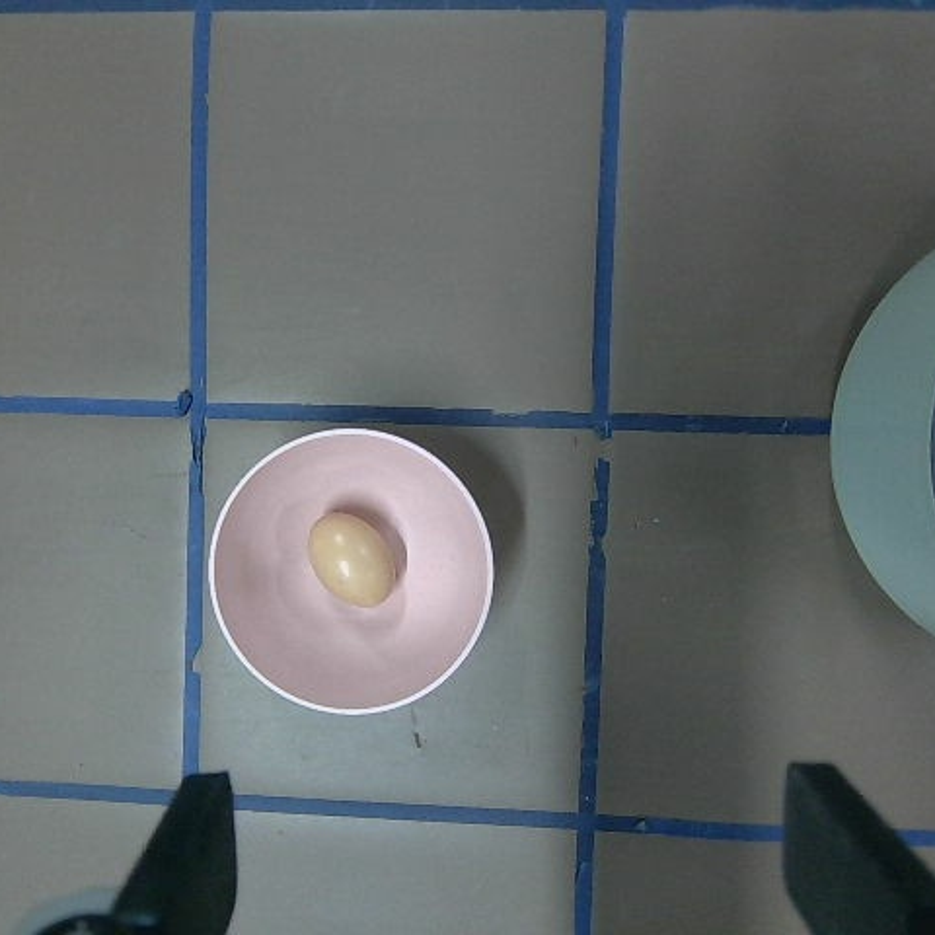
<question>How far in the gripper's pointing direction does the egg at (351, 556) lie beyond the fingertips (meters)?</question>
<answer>0.339 m.</answer>
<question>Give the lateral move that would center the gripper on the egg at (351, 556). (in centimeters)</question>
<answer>Left 5.7 cm.</answer>
